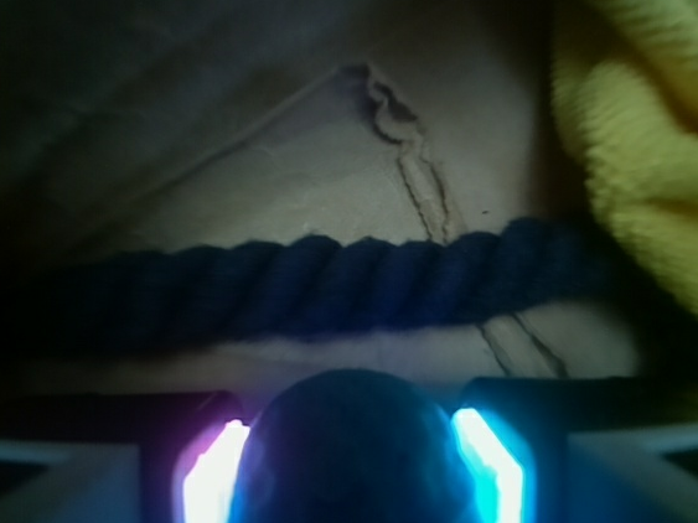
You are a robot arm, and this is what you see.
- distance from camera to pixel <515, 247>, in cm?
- Approximately 8.4 cm
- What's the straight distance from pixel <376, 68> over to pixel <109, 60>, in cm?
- Approximately 5.9 cm
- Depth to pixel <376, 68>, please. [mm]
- Approximately 99 mm
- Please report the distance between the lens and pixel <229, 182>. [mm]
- Approximately 94 mm
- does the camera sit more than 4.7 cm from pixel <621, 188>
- Yep
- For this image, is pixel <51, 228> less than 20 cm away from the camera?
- Yep
